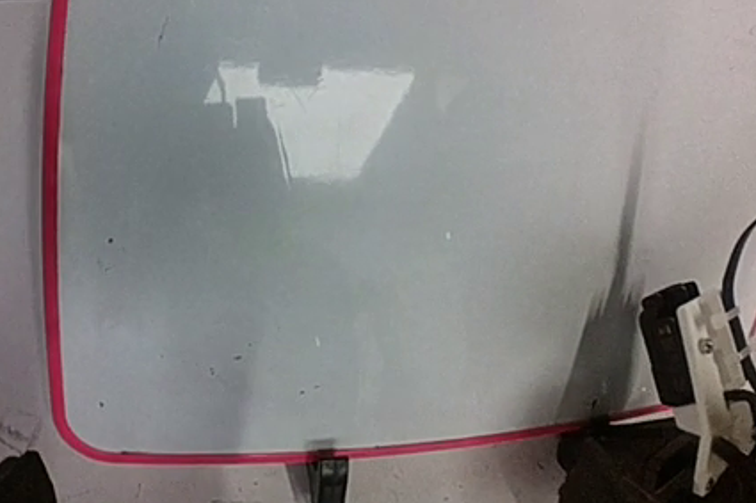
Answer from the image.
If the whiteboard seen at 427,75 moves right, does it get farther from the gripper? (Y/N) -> Y
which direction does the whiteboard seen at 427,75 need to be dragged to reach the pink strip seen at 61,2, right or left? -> left
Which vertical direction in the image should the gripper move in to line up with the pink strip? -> up
